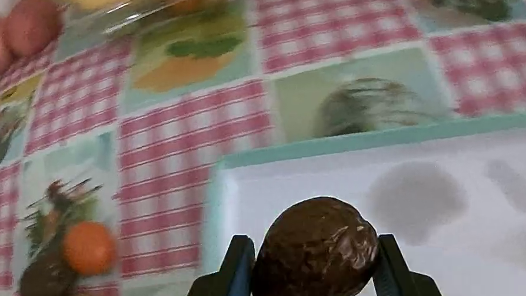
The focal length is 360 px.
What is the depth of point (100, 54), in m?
0.313
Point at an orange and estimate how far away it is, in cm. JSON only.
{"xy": [87, 243], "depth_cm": 19.1}
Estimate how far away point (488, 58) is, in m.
0.238
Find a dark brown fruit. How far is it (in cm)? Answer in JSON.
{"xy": [316, 259], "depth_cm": 9.8}
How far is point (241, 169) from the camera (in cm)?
21.3
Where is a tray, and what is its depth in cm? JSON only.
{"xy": [495, 184], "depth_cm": 20.1}
